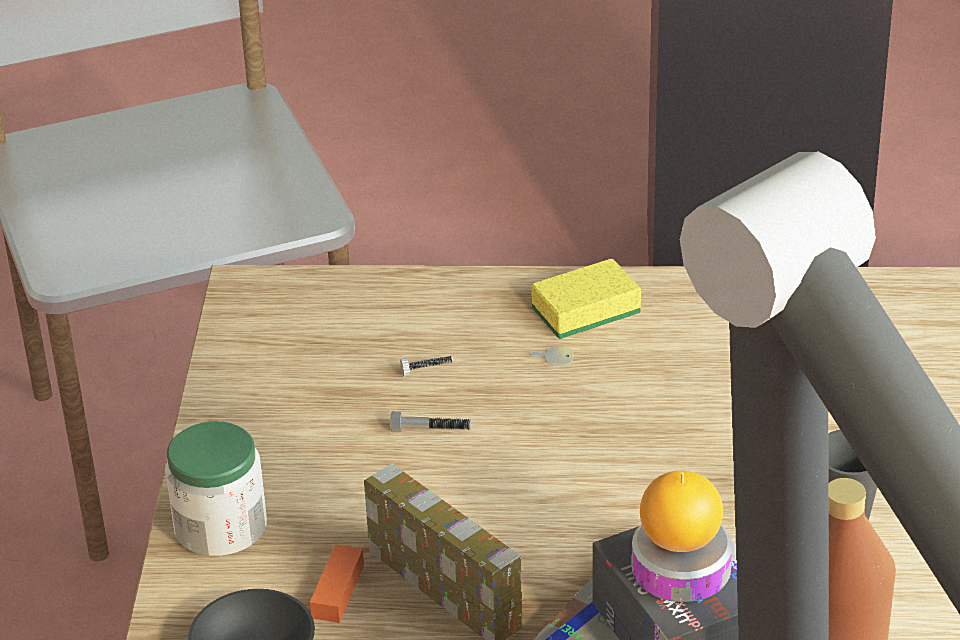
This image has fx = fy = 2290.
Query: I need to know if the bolt seen at (422, 363) is closer than 5.8m to the camera. Answer yes or no.
Result: Yes
Query: Taking 1m as the threshold, is the spot at (147, 269) beyond it from the camera? Answer yes or no.
Result: Yes
Query: At what distance from the camera does the jar seen at (215, 488) appear?
Result: Roughly 2.10m
